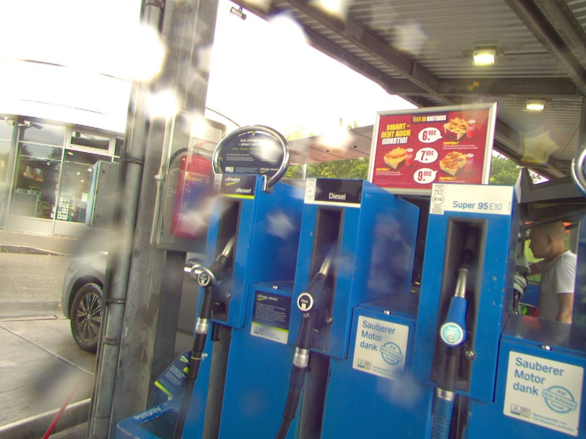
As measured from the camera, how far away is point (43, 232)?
1328 centimetres

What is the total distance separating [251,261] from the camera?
2.96m

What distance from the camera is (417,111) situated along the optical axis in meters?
1.40

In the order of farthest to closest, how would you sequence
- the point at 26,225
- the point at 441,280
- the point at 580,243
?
the point at 26,225, the point at 441,280, the point at 580,243

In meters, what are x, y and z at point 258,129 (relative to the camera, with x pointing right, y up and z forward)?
(-0.13, 0.33, 1.47)

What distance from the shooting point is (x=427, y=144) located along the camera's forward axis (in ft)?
4.32

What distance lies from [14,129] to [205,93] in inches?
675

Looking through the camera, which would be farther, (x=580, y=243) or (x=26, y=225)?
(x=26, y=225)

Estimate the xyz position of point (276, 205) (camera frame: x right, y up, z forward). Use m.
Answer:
(-0.06, 0.05, 1.37)

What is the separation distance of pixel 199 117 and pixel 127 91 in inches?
23.2

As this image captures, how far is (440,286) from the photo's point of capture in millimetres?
2260

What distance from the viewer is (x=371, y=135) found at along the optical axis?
1371mm

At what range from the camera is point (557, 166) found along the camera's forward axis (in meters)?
13.7

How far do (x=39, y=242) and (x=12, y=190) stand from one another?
11.1ft

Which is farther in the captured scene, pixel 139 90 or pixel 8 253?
pixel 8 253

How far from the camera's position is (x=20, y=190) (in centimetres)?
1397

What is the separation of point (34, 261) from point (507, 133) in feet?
33.3

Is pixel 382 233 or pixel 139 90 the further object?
pixel 139 90

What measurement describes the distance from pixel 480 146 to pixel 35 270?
882 centimetres

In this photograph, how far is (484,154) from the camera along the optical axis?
3.95 ft

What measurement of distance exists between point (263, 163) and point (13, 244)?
1093cm

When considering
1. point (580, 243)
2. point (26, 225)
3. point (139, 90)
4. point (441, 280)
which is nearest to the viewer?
point (580, 243)

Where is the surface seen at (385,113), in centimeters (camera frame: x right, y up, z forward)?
(31, 34, 128)
